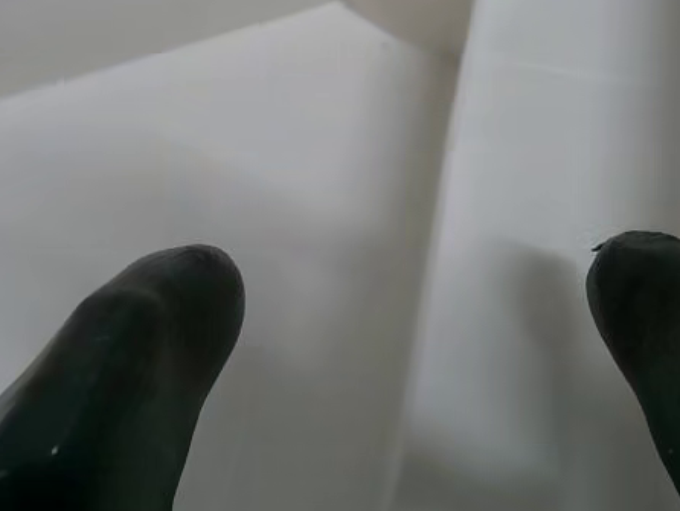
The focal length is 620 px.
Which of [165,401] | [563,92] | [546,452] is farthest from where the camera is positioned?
[563,92]

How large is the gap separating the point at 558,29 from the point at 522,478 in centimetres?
10.2

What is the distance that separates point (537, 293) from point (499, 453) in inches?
1.19

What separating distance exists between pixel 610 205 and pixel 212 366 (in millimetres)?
84

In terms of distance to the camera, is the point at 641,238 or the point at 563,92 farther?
the point at 563,92

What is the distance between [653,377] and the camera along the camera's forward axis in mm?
83

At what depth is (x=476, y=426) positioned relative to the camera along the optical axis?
106 millimetres

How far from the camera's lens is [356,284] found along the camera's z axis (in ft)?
0.400

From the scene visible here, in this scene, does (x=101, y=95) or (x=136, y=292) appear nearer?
(x=136, y=292)

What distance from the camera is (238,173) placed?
14.1cm

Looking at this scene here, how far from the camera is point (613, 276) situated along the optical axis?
3.61 inches

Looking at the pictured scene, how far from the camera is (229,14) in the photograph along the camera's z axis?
5.97 inches

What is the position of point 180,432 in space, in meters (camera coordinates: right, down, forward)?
(-0.020, 0.022, 0.079)

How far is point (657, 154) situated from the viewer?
0.419ft

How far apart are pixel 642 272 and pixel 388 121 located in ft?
0.240

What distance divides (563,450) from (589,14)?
4.05 inches

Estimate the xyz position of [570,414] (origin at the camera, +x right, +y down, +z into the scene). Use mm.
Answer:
(39, 27, 106)

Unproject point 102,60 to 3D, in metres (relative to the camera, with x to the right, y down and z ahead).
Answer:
(-0.060, -0.050, 0.157)

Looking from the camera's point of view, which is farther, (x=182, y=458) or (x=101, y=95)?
(x=101, y=95)

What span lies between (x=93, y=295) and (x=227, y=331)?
0.024m

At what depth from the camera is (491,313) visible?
0.115m

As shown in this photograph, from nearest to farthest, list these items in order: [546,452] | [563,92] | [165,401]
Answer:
[165,401], [546,452], [563,92]

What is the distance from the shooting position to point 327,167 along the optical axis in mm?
138
